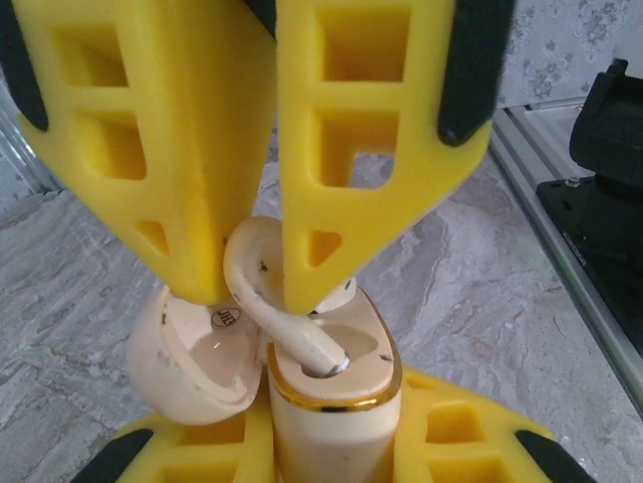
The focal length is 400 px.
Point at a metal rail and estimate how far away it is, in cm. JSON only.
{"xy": [563, 252], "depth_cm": 34.9}
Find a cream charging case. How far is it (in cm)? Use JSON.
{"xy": [337, 422], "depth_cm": 5.2}
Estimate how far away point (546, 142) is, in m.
0.494
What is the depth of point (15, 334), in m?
0.387
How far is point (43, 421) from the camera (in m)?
0.307
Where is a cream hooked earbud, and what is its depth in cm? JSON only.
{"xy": [291, 332], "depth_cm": 5.5}
